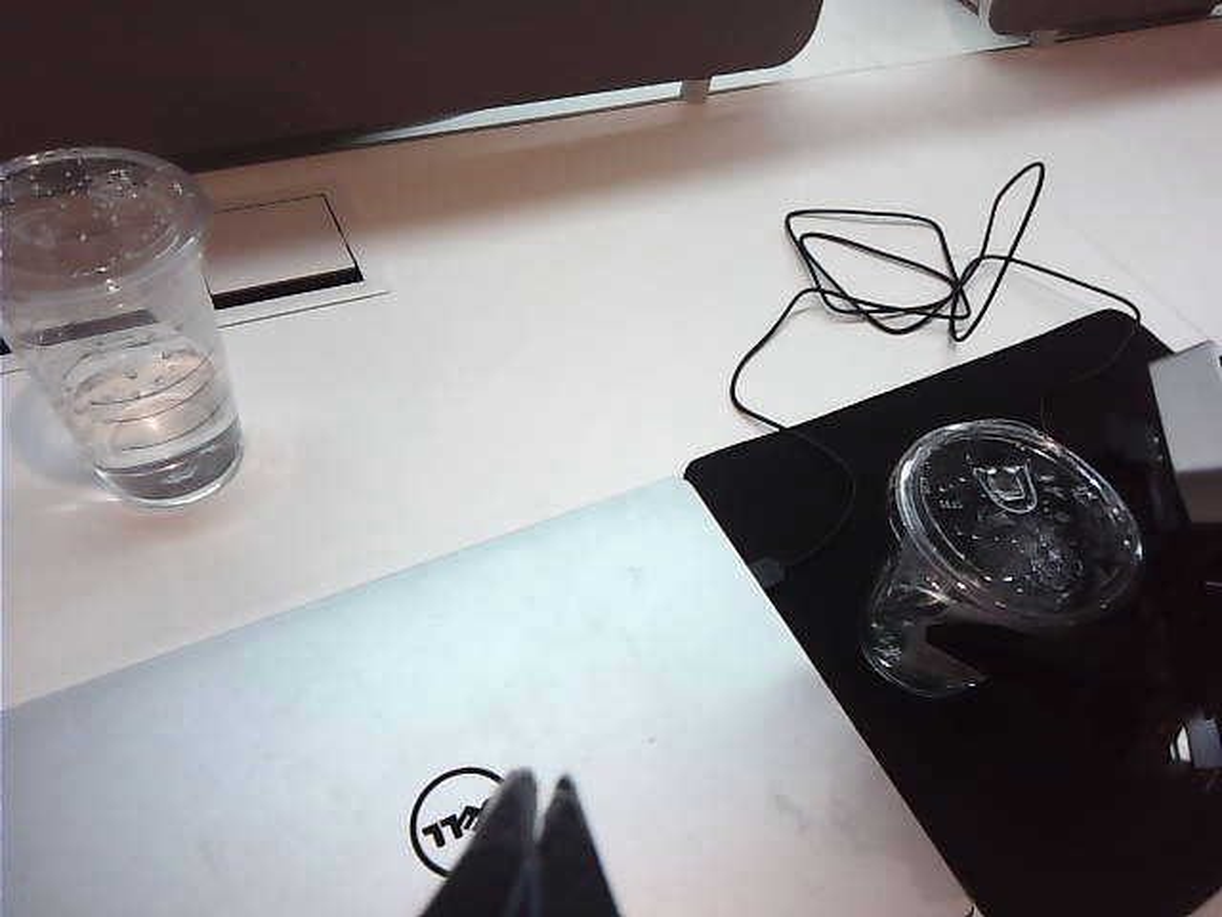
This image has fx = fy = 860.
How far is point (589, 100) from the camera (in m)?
0.71
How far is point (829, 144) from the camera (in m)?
0.72
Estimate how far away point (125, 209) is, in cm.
33.9
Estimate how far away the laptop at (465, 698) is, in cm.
35.3
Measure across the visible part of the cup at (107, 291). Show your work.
Real span ≈ 15.9 cm
Edges: (87, 147), (138, 501)
Span in the image = √((138 − 87)² + (501 − 147)²) = 358 px
